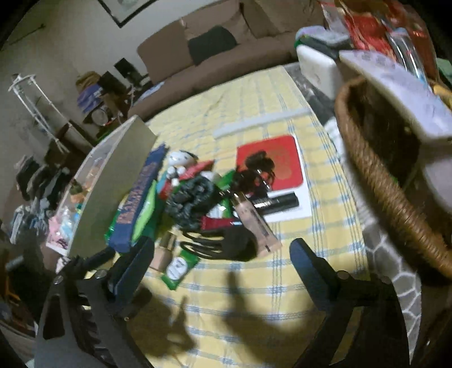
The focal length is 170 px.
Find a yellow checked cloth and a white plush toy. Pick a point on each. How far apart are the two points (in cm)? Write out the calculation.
Yellow checked cloth: pixel (251, 313), depth ~ 14.1 cm
White plush toy: pixel (179, 160), depth ~ 29.6 cm
Gap across the image ~ 20.3 cm
Depth gap = 29.6 - 14.1 = 15.5 cm
Total distance = sqrt(gap across the image**2 + depth gap**2) = sqrt(20.3**2 + 15.5**2) = 25.5 cm
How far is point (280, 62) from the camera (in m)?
0.761
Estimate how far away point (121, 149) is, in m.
0.359
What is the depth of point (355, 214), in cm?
14.7
